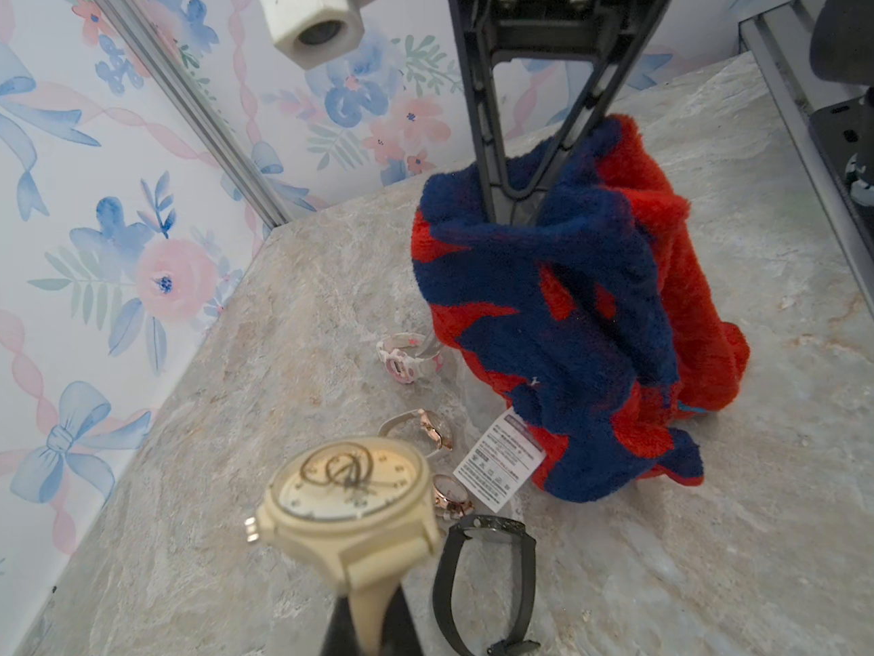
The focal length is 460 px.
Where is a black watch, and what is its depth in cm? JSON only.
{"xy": [514, 645], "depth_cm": 24.2}
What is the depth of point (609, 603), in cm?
24.0
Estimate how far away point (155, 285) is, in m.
0.674
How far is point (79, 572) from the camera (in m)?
0.498
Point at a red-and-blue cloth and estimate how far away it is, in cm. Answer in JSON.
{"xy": [573, 310], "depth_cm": 16.7}
